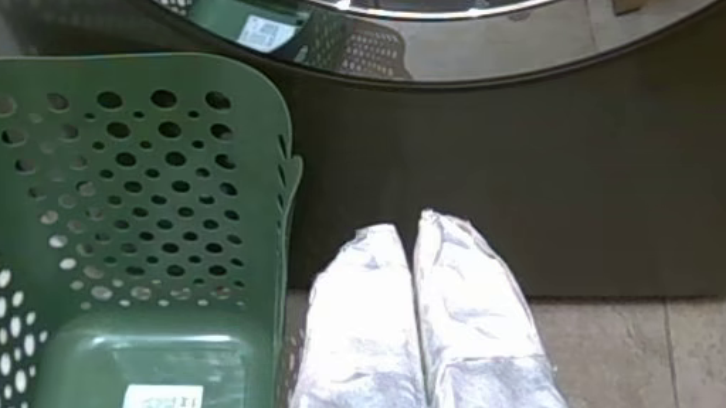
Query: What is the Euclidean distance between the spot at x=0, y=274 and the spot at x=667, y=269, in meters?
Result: 0.568 meters
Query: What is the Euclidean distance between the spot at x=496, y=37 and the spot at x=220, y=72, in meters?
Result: 0.189 meters
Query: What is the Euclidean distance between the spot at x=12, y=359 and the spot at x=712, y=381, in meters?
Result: 0.611 meters
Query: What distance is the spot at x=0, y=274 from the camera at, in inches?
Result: 29.1 inches
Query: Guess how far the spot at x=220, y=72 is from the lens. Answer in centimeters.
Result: 64.2 centimeters
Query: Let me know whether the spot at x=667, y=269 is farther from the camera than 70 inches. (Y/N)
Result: N
